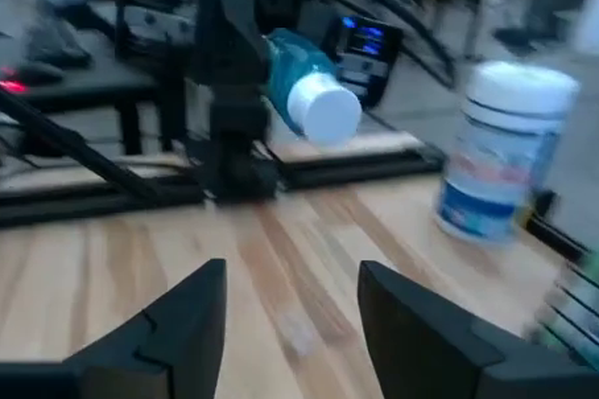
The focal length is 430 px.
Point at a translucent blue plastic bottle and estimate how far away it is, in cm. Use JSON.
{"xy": [318, 107], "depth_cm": 15.4}
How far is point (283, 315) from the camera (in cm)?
44.7
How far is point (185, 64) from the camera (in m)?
0.27
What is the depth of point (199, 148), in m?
0.66
